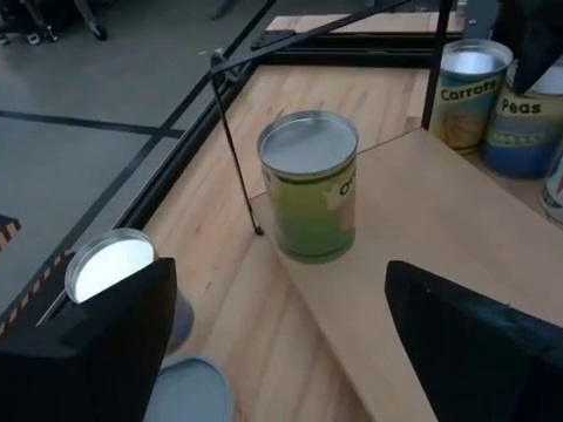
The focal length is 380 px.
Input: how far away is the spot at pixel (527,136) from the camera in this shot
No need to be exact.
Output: Roughly 36 cm
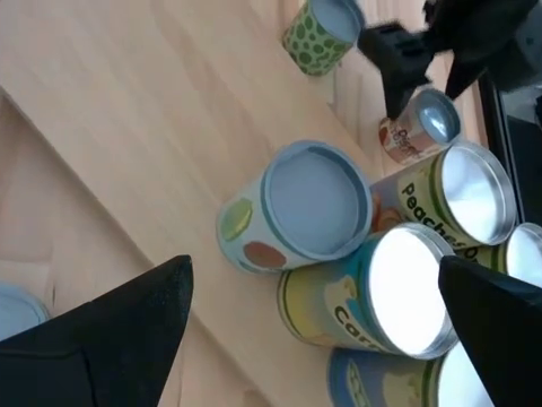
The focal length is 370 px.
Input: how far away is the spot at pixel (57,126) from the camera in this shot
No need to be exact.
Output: Roughly 23 cm
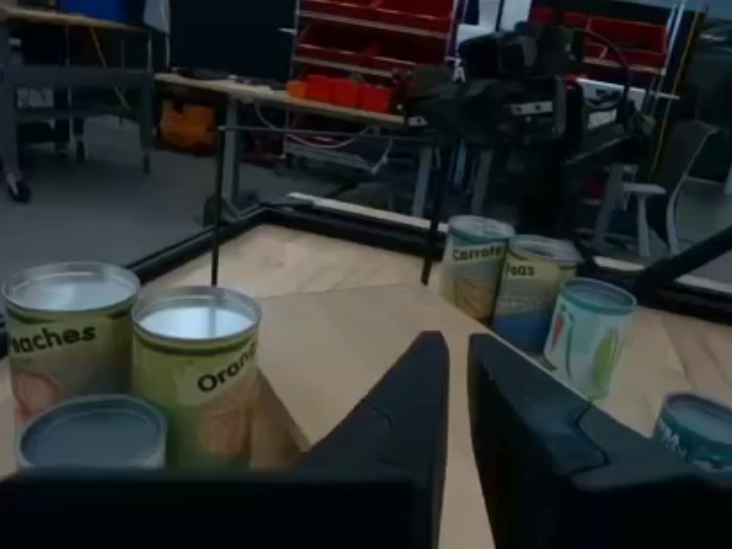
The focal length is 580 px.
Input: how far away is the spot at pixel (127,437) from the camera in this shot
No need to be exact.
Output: Roughly 29 cm
